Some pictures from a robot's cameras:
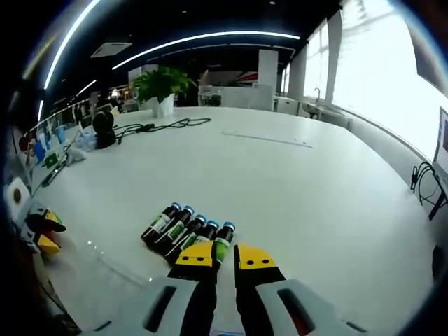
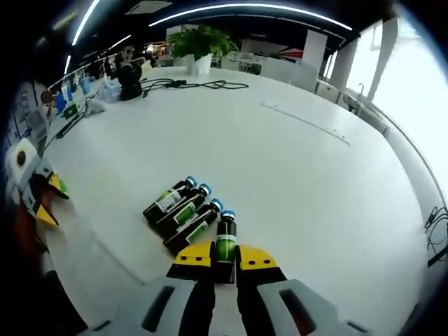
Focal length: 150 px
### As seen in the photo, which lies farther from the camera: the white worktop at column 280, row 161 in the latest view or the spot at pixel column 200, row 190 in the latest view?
The white worktop at column 280, row 161 in the latest view.

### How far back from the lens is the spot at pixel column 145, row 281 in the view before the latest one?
0.103 m.

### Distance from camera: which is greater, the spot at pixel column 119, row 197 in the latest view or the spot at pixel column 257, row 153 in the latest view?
The spot at pixel column 257, row 153 in the latest view.

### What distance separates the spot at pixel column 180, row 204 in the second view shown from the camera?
0.137 m.

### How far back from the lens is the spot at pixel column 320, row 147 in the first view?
0.418 m.

